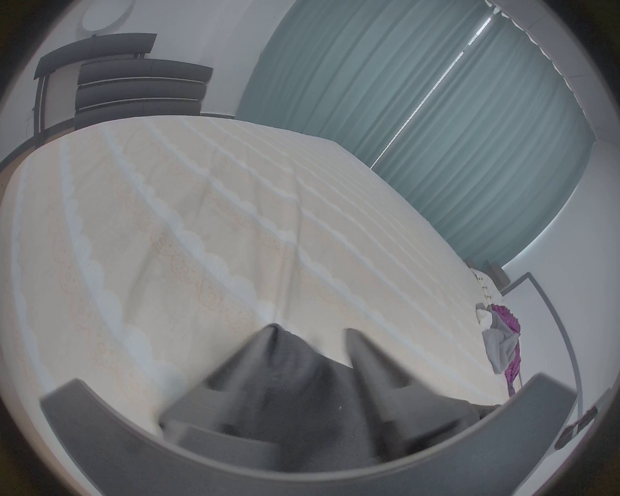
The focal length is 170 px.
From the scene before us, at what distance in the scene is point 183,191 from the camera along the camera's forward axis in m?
0.146

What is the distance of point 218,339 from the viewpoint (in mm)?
91

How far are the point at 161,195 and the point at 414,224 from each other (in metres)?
0.789

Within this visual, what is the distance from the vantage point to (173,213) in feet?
0.408

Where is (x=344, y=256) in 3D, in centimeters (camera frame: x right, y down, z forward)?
(4.6, 1.1, 21.5)

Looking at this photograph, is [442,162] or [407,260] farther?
[442,162]

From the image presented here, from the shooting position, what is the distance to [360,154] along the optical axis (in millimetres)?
1316

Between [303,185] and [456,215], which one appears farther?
[456,215]

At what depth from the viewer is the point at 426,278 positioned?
330 millimetres

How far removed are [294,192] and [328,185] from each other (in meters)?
0.134

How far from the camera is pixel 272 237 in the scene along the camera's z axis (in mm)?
170

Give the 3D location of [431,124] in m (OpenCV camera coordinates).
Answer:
(0.967, -0.974, 0.941)

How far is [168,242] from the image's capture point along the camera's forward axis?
10.8cm

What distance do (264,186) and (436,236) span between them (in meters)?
1.024

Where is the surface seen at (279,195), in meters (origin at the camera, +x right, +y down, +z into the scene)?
(-0.042, -0.075, 0.229)

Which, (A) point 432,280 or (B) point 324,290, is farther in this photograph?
(A) point 432,280

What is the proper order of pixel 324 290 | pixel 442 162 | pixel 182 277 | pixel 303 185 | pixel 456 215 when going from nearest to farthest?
pixel 182 277 < pixel 324 290 < pixel 303 185 < pixel 442 162 < pixel 456 215

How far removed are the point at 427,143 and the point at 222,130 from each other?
1.477m

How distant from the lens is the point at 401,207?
73.6 cm

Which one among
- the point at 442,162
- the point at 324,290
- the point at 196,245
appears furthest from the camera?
the point at 442,162

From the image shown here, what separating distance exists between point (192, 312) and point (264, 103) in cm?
208.8

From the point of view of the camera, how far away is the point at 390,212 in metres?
0.513

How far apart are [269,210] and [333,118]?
1.556 meters
